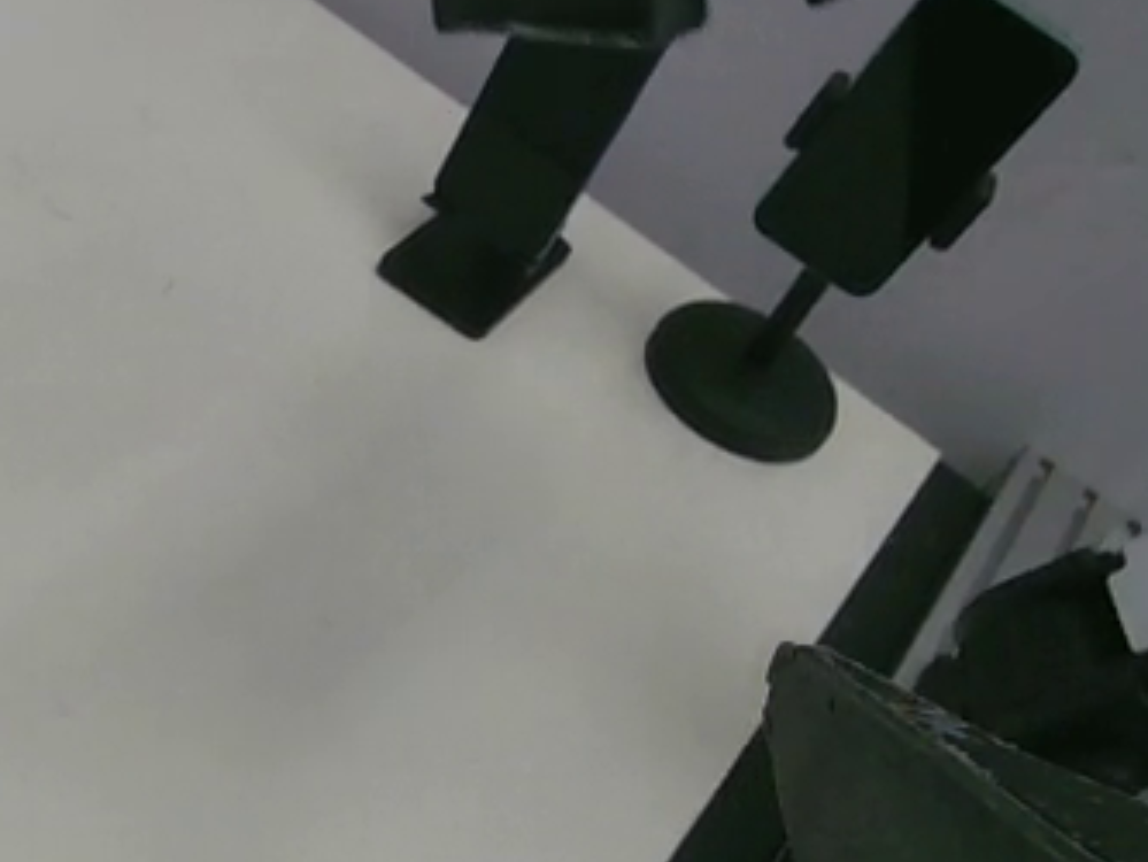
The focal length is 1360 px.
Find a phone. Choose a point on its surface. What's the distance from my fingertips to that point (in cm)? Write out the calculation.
Where the fingertips would meet: at (361, 673), depth ≈ 14.9 cm
Phone: at (963, 81), depth ≈ 56.1 cm
Forward = object depth − fingertip depth = 56.1 − 14.9 = 41.2 cm
Right of the fingertips ≈ 24.7 cm
Down from the fingertips ≈ -19.9 cm
Straight-line distance = √(forward² + right² + down²) = √(41.2² + 24.7² + (-19.9)²) = 52.0 cm
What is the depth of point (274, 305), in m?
0.678
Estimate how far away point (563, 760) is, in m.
0.563
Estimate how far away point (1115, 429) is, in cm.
76.7
